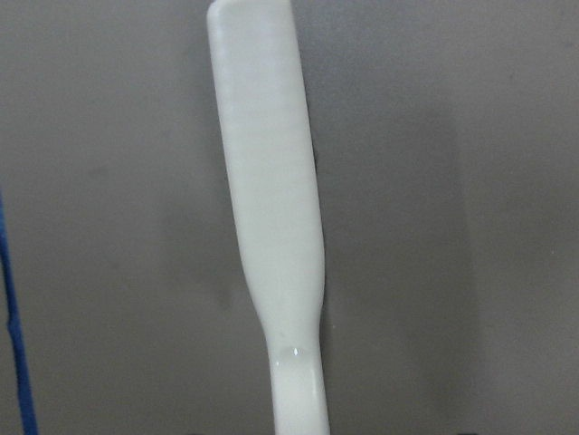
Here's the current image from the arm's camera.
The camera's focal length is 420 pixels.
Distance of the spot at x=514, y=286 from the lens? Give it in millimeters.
Roughly 236 mm.

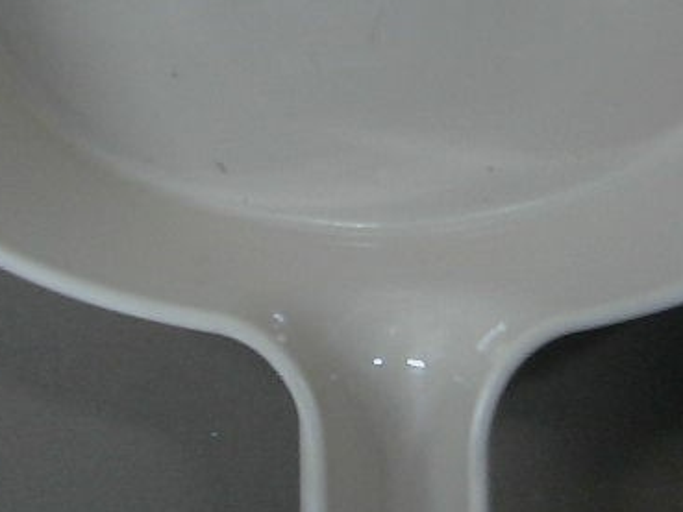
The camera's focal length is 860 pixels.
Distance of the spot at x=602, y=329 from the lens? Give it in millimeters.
Roughly 192 mm.

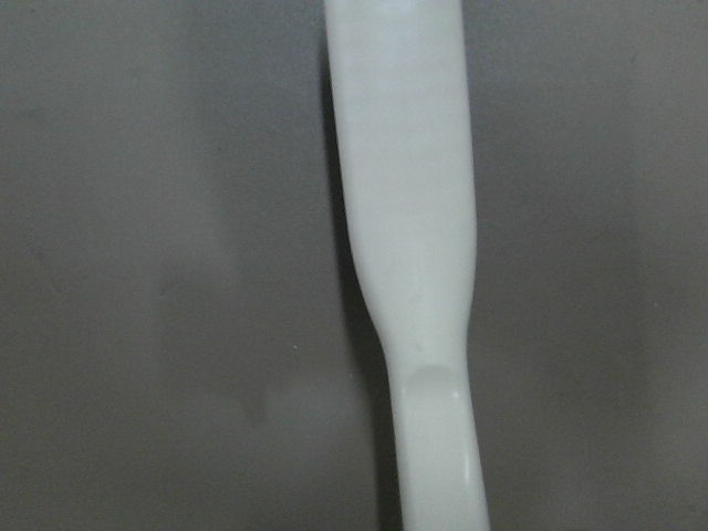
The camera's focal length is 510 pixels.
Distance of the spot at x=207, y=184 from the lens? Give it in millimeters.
Roughly 204 mm.

